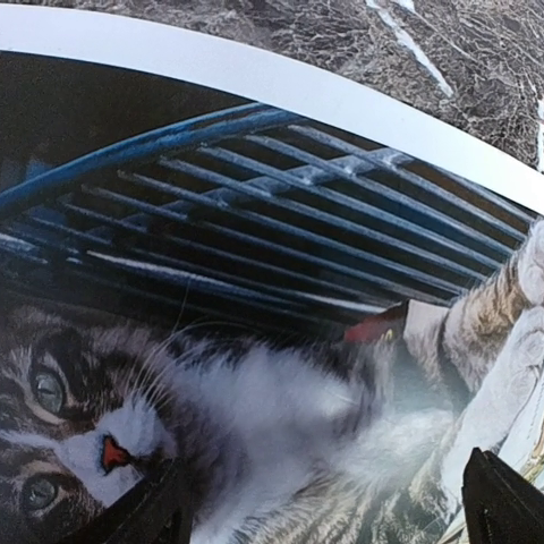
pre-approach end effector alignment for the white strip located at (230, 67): Left 2.8 centimetres and up 10.0 centimetres
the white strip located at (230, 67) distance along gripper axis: 4.9 centimetres
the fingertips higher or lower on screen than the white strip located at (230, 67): Lower
